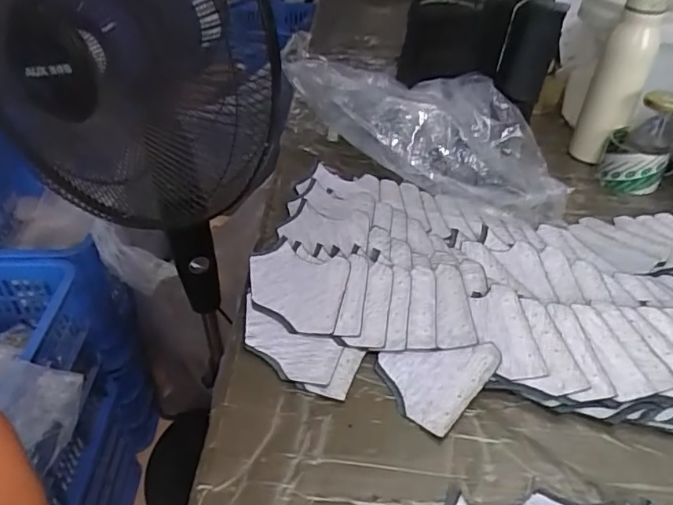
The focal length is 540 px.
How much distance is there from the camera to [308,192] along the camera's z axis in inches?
27.26

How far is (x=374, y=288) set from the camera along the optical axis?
1.778ft

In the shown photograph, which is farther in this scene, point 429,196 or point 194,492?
point 429,196

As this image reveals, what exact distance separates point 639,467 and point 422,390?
17.1 cm

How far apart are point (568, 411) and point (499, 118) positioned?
0.369 meters

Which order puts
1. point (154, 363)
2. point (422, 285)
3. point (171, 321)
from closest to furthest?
1. point (422, 285)
2. point (171, 321)
3. point (154, 363)

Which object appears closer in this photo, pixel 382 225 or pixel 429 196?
pixel 382 225

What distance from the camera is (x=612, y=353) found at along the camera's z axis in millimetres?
485

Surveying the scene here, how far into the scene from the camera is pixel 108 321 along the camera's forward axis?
3.360ft

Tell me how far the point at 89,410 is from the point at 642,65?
1.008m

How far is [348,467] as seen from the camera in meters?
0.406

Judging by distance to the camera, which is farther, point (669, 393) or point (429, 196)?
point (429, 196)

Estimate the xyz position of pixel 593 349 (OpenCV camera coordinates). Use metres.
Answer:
(0.229, 0.086, 0.489)

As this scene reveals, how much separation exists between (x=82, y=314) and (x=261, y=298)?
1.752 ft

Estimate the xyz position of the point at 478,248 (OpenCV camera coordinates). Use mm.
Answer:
(158, -4, 606)

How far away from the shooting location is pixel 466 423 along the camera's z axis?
44.3 cm

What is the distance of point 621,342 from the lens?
0.496 meters

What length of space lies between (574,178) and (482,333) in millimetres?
395

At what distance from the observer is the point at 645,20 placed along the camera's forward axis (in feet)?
2.259

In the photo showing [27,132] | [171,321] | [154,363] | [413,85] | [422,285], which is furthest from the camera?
[154,363]

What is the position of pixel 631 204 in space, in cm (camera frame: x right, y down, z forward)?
(39.8, -6.5, 74.0)

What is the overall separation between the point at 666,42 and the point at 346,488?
78.3 centimetres

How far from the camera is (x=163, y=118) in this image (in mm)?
604
